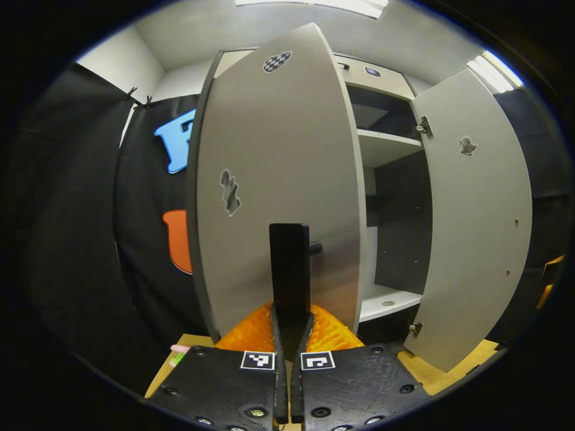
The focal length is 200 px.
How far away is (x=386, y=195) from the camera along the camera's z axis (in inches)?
21.17

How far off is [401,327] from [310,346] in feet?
1.74

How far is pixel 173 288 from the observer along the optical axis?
64.7 centimetres

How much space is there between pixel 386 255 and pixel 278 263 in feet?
1.76

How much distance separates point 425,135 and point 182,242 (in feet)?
2.87

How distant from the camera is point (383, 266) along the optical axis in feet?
1.80

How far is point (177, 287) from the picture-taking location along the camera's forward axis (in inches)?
25.67

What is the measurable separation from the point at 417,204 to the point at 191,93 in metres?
1.17

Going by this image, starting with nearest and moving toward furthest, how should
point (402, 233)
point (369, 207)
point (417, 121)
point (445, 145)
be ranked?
1. point (445, 145)
2. point (417, 121)
3. point (402, 233)
4. point (369, 207)

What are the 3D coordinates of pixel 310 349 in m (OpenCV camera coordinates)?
(0.011, 0.077, 0.073)

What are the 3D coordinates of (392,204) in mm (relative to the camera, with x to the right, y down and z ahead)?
(310, -38, 509)

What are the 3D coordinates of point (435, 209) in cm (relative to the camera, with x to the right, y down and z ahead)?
(31.7, -1.5, 32.3)

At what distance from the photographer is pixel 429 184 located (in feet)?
1.11

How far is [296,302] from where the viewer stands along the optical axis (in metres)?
0.11

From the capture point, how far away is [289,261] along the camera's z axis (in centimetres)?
11.7

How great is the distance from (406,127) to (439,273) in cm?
41.1

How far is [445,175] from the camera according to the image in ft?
0.92

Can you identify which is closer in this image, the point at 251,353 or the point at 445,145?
the point at 251,353

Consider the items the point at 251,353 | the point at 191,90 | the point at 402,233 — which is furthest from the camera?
the point at 191,90

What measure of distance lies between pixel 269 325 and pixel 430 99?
1.706ft

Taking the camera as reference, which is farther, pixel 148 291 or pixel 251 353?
pixel 148 291

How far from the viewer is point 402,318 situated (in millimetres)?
388

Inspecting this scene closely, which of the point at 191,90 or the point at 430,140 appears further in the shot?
the point at 191,90
